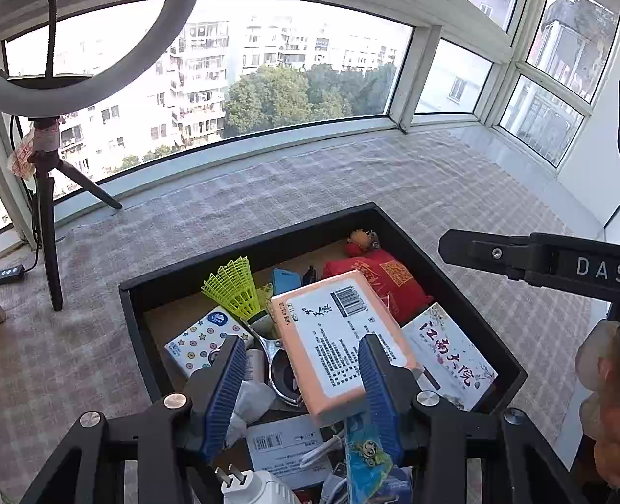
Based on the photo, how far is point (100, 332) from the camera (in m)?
0.267

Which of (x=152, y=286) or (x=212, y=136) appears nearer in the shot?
(x=152, y=286)

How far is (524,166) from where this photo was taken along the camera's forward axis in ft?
2.989

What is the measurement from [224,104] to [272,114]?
0.113m

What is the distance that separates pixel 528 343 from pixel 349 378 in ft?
1.150

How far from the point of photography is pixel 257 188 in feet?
1.571

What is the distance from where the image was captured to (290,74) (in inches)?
20.27

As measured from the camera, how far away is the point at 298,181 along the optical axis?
512 mm

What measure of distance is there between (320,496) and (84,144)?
53.5cm

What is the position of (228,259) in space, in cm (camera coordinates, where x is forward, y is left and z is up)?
(32.0, 8.8, -0.8)

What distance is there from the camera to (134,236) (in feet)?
1.207

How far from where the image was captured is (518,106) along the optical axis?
1.028 metres

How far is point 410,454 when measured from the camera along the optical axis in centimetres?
6.0

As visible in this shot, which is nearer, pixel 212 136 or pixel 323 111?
pixel 212 136

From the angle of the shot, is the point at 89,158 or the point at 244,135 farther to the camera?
the point at 244,135

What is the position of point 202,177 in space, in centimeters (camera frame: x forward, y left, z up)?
(47.8, 18.1, 12.8)

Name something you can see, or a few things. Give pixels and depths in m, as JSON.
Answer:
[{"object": "tripod", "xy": [49, 225], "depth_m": 0.242}, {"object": "red pouch", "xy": [381, 279], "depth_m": 0.331}, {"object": "pink tissue pack", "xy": [337, 337], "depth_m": 0.224}, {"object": "black box", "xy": [132, 303], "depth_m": 0.263}, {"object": "printed card box", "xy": [450, 357], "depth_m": 0.283}, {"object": "green shuttlecock", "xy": [235, 288], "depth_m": 0.299}]

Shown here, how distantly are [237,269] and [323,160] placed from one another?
355 millimetres
